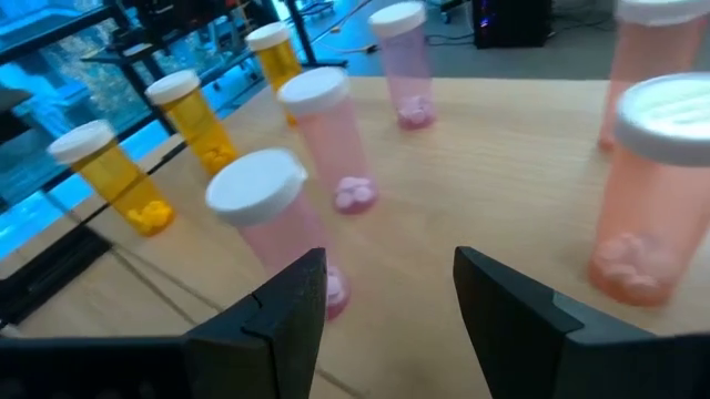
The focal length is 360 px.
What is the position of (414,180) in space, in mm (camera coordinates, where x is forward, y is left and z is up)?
(174, -25, 10)

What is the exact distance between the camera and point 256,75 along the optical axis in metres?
3.208

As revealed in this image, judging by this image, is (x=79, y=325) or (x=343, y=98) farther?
(x=79, y=325)

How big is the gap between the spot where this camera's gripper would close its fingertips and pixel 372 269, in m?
0.035

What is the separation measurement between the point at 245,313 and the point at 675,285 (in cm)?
11.9

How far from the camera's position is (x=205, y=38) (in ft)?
9.477

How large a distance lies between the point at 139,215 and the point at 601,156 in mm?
229

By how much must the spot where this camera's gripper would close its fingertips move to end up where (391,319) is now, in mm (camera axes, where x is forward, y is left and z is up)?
(15, 1, -23)

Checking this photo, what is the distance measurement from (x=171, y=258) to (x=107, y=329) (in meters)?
0.262

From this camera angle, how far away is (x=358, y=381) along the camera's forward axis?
0.112 metres

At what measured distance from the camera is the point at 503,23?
91.07 inches

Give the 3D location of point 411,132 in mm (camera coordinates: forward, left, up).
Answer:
(206, -28, 39)

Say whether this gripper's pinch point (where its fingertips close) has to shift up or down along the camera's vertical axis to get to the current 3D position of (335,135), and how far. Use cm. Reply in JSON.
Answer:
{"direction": "up", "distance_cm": 4.4}

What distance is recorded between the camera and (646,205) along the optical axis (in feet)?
0.281

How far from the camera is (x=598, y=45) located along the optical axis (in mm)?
2089

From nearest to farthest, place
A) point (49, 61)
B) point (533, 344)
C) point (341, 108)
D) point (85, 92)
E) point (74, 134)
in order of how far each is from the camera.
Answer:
point (533, 344), point (341, 108), point (74, 134), point (49, 61), point (85, 92)

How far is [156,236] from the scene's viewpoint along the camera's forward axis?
0.648 ft

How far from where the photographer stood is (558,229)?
0.435 feet

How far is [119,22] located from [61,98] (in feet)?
3.019

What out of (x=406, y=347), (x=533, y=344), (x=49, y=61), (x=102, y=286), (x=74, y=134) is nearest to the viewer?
(x=533, y=344)

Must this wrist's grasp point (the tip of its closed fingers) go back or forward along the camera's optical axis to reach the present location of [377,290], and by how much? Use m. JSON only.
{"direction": "forward", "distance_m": 0.025}

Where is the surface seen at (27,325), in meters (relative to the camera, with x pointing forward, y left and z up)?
(0.395, 0.373, -0.139)

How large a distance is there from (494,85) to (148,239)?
0.220 metres

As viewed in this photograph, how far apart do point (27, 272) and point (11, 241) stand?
180.8cm

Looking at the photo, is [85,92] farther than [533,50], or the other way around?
[85,92]

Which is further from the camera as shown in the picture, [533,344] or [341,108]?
[341,108]

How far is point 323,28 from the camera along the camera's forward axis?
3.607m
